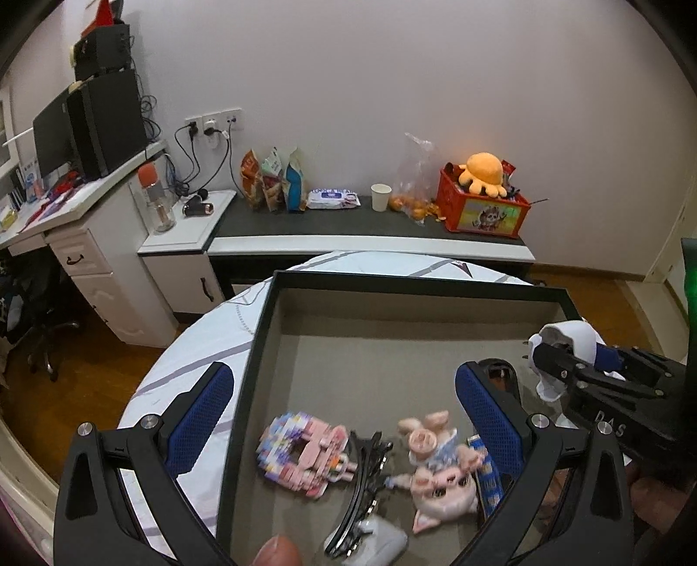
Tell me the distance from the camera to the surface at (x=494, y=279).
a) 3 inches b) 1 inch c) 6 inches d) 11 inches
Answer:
d
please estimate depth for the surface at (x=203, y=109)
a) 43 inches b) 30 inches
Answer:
b
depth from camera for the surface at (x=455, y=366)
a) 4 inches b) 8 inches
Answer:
b
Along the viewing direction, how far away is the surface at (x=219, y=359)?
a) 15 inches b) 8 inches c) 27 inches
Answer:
b
